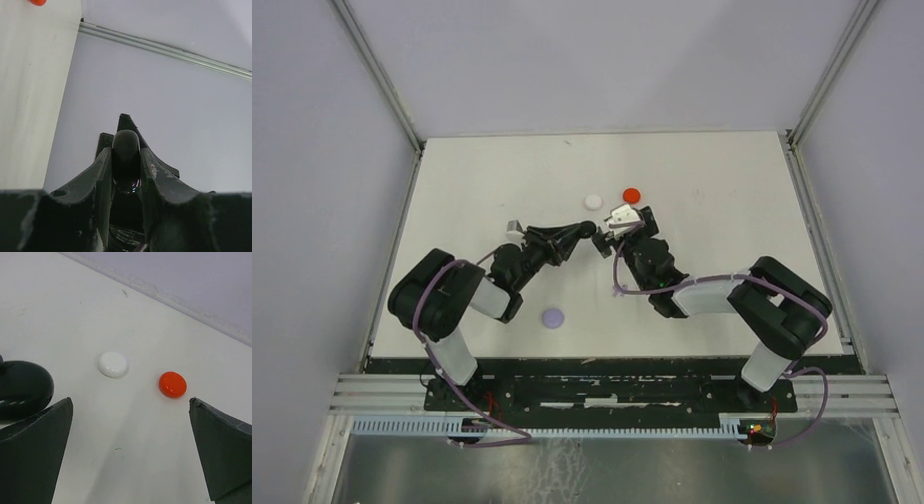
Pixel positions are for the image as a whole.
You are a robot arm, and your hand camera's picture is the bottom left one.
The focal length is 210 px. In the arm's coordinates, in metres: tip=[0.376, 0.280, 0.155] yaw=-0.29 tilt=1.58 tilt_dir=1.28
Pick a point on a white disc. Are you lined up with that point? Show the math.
White disc: pixel (113, 364)
Spot straight below the gripper: (101, 462)
Gap right in the image ≈ 0.002 m
Gap up in the image ≈ 0.149 m
Image right, in the arm's axes = (cos(yaw), sin(yaw)) = (cos(-0.29), sin(-0.29)) = (0.958, -0.286)
Image up, in the arm's axes = (-sin(yaw), cos(yaw)) = (0.286, 0.958)
Move = gap right × image right + gap up × image up = 0.002 × (0.958, -0.286) + 0.149 × (0.286, 0.958) = (0.045, 0.142) m
New position = tip + move = (0.376, 0.280) + (0.045, 0.142) = (0.421, 0.422) m
Length of the move = √(0.045² + 0.142²) = 0.149 m
Lined up (within 0.02 m)? 0.149 ≥ 0.02, so no
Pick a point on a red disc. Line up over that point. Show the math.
Red disc: pixel (172, 384)
Spot straight below the gripper: (101, 462)
Gap right in the image ≈ 0.104 m
Gap up in the image ≈ 0.129 m
Image right, in the arm's axes = (cos(yaw), sin(yaw)) = (cos(-0.29), sin(-0.29)) = (0.958, -0.286)
Image up, in the arm's axes = (-sin(yaw), cos(yaw)) = (0.286, 0.958)
Move = gap right × image right + gap up × image up = 0.104 × (0.958, -0.286) + 0.129 × (0.286, 0.958) = (0.137, 0.094) m
New position = tip + move = (0.376, 0.280) + (0.137, 0.094) = (0.513, 0.374) m
Length of the move = √(0.137² + 0.094²) = 0.166 m
Lined up already (within 0.02 m)? 0.166 ≥ 0.02, so no
